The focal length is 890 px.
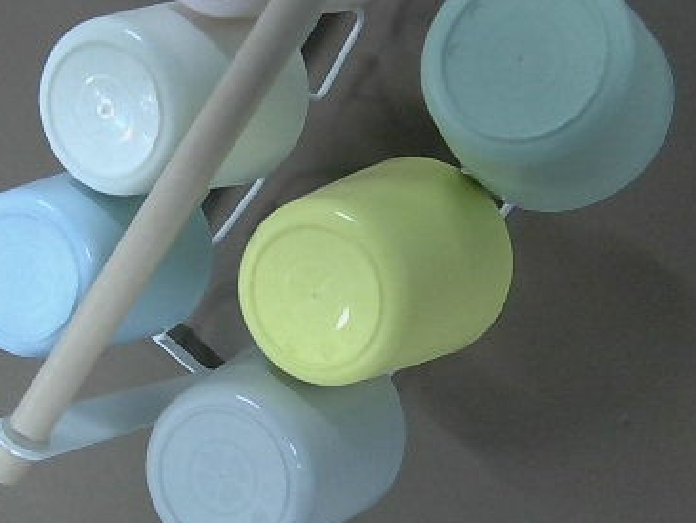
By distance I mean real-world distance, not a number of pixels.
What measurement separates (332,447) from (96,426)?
87 millimetres

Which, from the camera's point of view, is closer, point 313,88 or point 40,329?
point 40,329

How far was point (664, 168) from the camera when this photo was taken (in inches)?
15.24

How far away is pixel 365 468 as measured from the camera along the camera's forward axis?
0.981 ft

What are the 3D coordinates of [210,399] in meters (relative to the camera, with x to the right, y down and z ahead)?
(-0.042, 0.042, 0.269)

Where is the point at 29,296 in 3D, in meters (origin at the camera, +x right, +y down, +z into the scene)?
(-0.106, 0.012, 0.289)

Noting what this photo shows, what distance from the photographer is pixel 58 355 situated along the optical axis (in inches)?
10.54

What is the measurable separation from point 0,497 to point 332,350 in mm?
302

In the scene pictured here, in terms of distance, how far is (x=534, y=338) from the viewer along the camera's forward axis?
1.313 ft

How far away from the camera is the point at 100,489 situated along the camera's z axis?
45.8 cm

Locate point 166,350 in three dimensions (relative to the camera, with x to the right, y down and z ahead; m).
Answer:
(-0.090, 0.044, 0.435)

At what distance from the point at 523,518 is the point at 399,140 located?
18.0cm

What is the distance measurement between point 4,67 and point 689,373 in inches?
14.89

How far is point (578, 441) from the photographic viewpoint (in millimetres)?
394

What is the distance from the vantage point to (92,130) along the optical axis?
0.938ft

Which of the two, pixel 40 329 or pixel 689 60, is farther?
pixel 689 60

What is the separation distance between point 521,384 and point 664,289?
7.3cm

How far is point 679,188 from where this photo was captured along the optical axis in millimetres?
385

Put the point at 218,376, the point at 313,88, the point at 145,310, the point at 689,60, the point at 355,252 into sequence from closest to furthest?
1. the point at 355,252
2. the point at 218,376
3. the point at 145,310
4. the point at 689,60
5. the point at 313,88

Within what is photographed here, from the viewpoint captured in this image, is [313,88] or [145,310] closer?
[145,310]

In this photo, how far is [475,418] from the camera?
1.333 feet

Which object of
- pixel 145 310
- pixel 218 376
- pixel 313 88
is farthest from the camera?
pixel 313 88

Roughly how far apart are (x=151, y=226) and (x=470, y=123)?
0.10 meters
